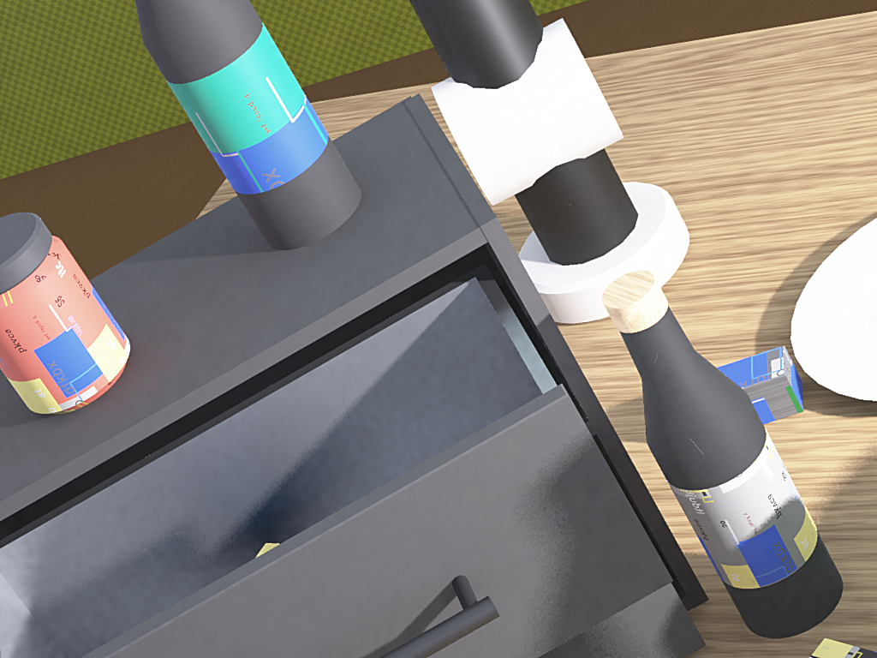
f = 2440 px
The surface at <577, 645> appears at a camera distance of 134 centimetres.
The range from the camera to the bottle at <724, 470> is 129 centimetres.
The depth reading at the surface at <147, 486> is 131 centimetres.
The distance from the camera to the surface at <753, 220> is 170 centimetres.
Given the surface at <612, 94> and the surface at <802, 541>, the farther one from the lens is the surface at <612, 94>.
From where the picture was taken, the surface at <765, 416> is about 151 centimetres away.
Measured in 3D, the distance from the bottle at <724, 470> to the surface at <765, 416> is 23 centimetres.
